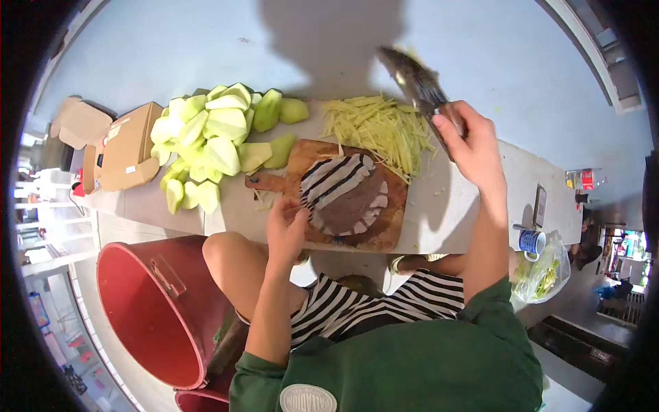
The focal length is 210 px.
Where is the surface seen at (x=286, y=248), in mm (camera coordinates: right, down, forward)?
(-81, 69, 322)

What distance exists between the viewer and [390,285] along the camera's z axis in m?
0.863

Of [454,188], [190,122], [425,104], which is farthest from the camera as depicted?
[454,188]

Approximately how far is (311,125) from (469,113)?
0.391m

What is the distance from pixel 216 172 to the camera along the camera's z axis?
43.4cm

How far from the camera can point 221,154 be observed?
41.2cm

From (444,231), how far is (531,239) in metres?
0.395

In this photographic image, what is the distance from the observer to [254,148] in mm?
451

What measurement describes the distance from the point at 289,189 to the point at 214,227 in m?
0.245

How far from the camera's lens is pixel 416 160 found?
1.692ft

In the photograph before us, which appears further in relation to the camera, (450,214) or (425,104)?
(450,214)

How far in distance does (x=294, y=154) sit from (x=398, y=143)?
0.244 meters

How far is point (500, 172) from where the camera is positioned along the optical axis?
8.40 inches

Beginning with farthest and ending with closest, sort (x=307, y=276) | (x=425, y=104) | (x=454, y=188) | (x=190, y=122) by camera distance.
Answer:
1. (x=307, y=276)
2. (x=454, y=188)
3. (x=190, y=122)
4. (x=425, y=104)

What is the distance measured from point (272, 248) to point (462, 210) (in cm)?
52.7

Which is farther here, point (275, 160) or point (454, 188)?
point (454, 188)

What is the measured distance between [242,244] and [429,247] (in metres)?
0.471

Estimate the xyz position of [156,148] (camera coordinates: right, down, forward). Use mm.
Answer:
(-530, -162, 424)

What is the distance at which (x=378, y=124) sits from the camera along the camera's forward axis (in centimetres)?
46.0

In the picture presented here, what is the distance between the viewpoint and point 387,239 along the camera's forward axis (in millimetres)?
498

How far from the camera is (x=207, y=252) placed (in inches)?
13.01

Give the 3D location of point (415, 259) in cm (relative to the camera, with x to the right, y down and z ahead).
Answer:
(30.4, 21.5, 76.7)

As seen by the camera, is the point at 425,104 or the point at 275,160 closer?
the point at 425,104
